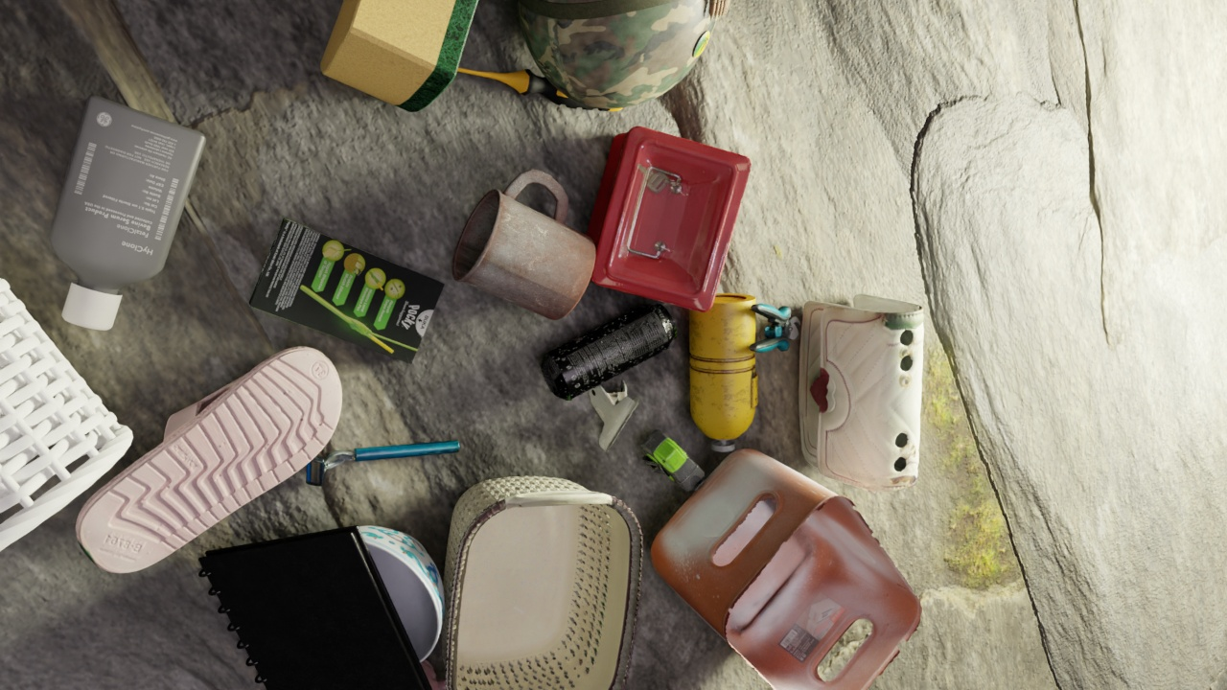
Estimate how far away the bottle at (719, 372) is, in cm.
93.1
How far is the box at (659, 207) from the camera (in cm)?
86.6
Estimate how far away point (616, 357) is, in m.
0.855
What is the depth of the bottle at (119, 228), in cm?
69.6
